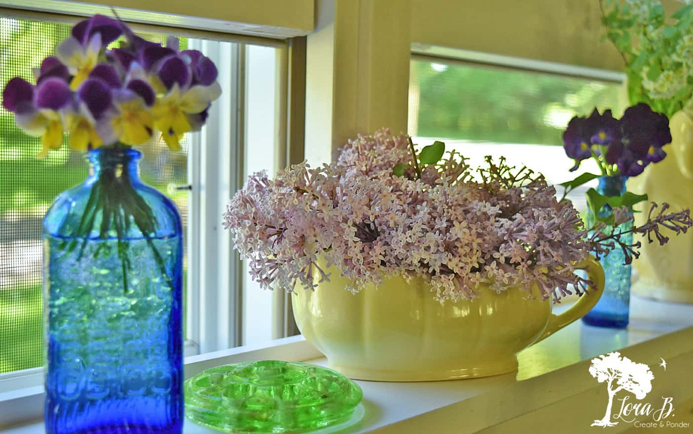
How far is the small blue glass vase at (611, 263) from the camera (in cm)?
108.1
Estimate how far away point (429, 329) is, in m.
0.737
